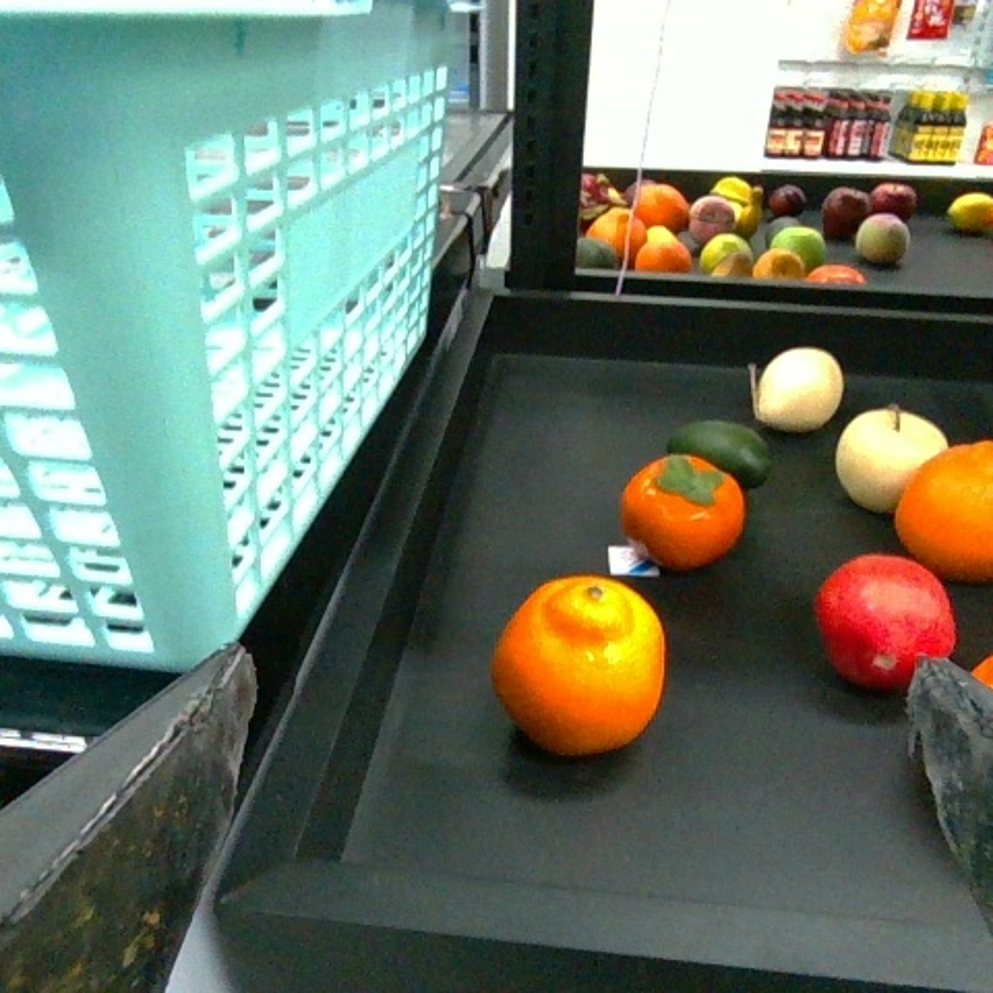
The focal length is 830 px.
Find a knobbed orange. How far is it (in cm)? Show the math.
Position in the image: (578, 663)
Endpoints: (520, 729), (648, 602)
Size in the image = √((648 − 520)² + (729 − 602)²) = 180 px
Actual size ≈ 9.8 cm
Distance = focal length × actual size / size in the image = 830 × 9.8 / 180 = 45.2 cm
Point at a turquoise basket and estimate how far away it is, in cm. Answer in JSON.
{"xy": [116, 313], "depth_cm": 19.7}
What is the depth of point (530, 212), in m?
0.890
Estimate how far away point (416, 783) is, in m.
0.435
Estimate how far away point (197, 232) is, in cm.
21.3
